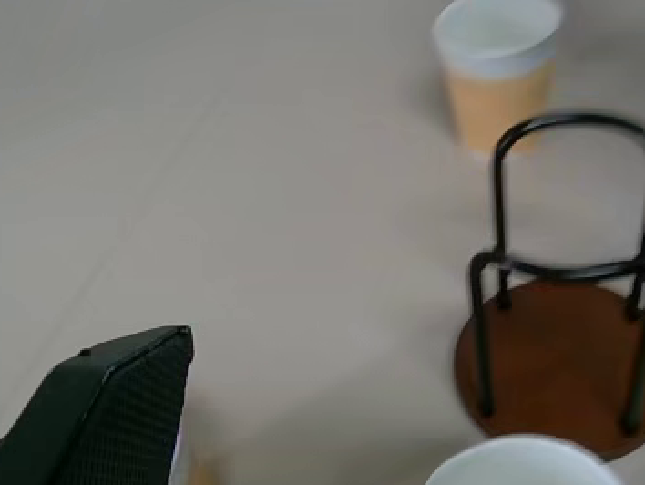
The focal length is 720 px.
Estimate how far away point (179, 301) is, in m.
0.434
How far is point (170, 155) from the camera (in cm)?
52.4
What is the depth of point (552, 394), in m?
0.344
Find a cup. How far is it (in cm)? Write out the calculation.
Pixel: (491, 35)
Opposite edges: (447, 82), (552, 55)
Span in the image = sqrt((552 - 447)^2 + (82 - 55)^2) = 108 px
Real span: about 6.3 cm
Distance = focal length * real span / span in the image = 720 * 6.3 / 108 = 42.0 cm
